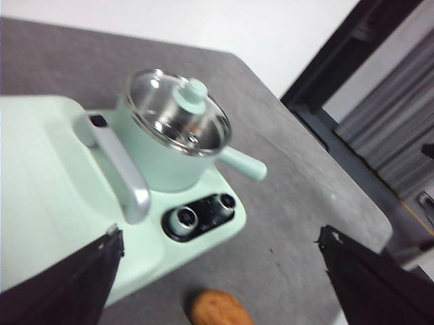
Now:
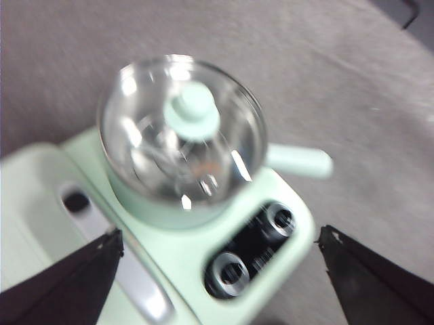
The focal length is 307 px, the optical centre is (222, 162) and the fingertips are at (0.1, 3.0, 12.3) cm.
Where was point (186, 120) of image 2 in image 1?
[186, 100]
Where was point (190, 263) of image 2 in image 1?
[154, 209]
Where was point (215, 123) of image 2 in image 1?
[203, 110]
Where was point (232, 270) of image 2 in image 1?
[188, 217]
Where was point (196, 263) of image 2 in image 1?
[158, 211]
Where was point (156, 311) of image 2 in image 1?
[141, 196]
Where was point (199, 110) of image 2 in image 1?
[198, 93]
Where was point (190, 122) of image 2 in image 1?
[188, 102]
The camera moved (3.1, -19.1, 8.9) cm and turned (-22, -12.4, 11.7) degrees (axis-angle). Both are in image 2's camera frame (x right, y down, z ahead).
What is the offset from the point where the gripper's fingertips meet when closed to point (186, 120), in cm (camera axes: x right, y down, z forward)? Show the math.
Same point in image 1: (186, 100)
Lens distortion: small
Without the rotation = (186, 100) rotated by (22, 12.4, -11.7) degrees = (225, -36)
Parallax in y = -36 - 120 = -156 px
Pixels from centre = -36 - 162 = -198 px
Depth = (focal length * move down - pixels from centre * move ahead) / parallax = (307 * (-19.1) - (-198) * 8.9) / (-156) = (-5863.7 - (-1762.2)) / (-156) = -4101.5 / (-156) = 26.3 cm
Right of the camera = (x - centre x) * depth / focal length = (186 - 222) * 26.3 / 307 = -3.1 cm
Down from the camera = (y - centre y) * depth / focal length = (120 - 162) * 26.3 / 307 = -3.6 cm
Offset = (right, down, depth) - fingertips = (-3.1, -3.6, 26.3) - (0.1, 3.0, 12.3) = (-3.2, -6.6, 14.0) cm
Would closing now pinch that exact spot? no
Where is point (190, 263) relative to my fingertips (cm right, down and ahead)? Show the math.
Same point in image 1: (154, 209)
Lens distortion: small
Without the rotation = (154, 209) rotated by (22, 12.4, -11.7) degrees = (220, 96)
Parallax in y = 96 - 263 = -167 px
Pixels from centre = 96 - 162 = -66 px
Depth = (focal length * move down - pixels from centre * move ahead) / parallax = (307 * (-19.1) - (-66) * 8.9) / (-167) = (-5863.7 - (-587.4)) / (-167) = -5276.3 / (-167) = 31.6 cm
Right of the camera = (x - centre x) * depth / focal length = (190 - 222) * 31.6 / 307 = -3.3 cm
Down from the camera = (y - centre y) * depth / focal length = (263 - 162) * 31.6 / 307 = 10.4 cm
Offset = (right, down, depth) - fingertips = (-3.3, 10.4, 31.6) - (0.1, 3.0, 12.3) = (-3.4, 7.4, 19.3) cm
Would closing now pinch that exact spot? no
